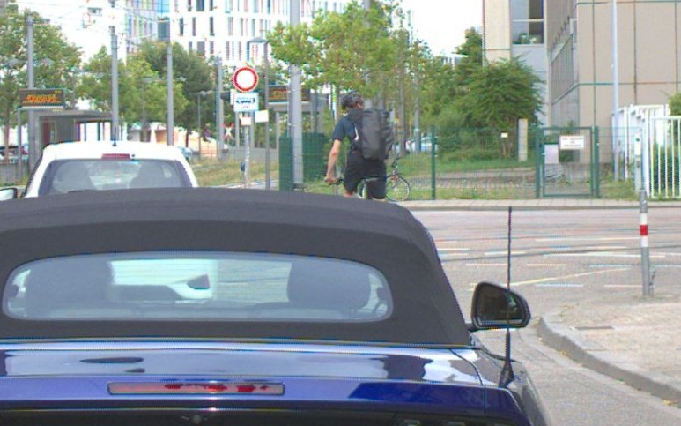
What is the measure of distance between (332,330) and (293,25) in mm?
70746

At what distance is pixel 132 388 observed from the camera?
6.71 metres

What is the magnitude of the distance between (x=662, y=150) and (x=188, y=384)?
64.7 m

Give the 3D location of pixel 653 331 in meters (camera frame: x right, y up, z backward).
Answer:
(2.39, -0.90, -23.20)

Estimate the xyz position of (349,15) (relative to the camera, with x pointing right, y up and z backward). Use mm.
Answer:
(223, 5017, -77214)

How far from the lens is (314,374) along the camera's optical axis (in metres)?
7.05

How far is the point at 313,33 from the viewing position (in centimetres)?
7767

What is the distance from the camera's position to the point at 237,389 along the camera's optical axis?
21.8ft

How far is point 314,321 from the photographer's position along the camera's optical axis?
720cm

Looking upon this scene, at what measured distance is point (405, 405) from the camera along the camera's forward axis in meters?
6.81

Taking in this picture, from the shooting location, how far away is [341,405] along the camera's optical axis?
22.2 ft

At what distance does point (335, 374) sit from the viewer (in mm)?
7078

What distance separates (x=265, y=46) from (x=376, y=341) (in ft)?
213

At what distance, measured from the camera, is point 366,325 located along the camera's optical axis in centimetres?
821

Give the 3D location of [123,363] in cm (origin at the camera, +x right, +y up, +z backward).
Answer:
(-51, -35, -705)
